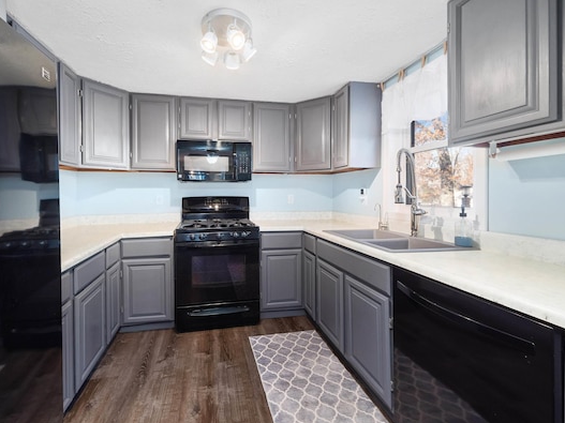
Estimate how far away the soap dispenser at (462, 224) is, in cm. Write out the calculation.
Opposite edges: (463, 205), (463, 247)
True size ≈ 25.3 cm
Size in the image = 247 - 205 = 42 px
Focal length ≈ 270 px
Depth = focal length × true size / size in the image = 270 × 25.3 / 42 = 162.6 cm
